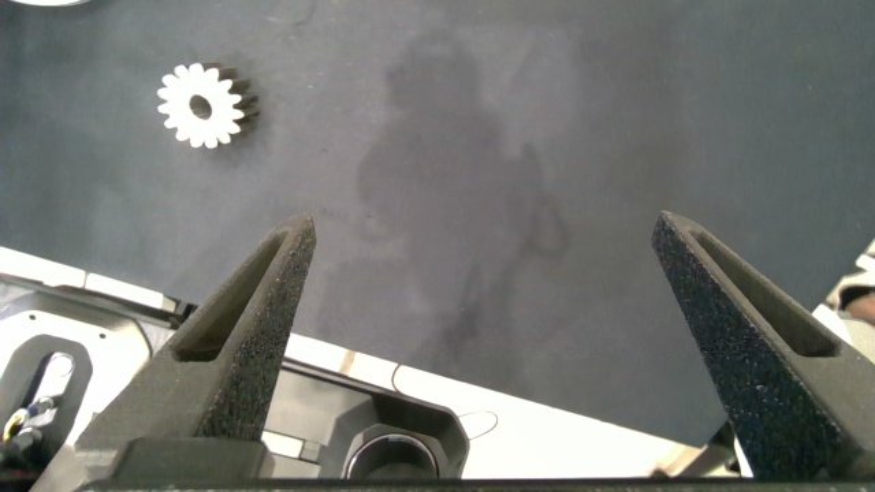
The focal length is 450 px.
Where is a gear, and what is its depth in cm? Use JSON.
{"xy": [208, 108], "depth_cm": 28.2}
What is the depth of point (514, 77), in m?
0.295
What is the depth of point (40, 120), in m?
0.302
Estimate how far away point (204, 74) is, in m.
0.262
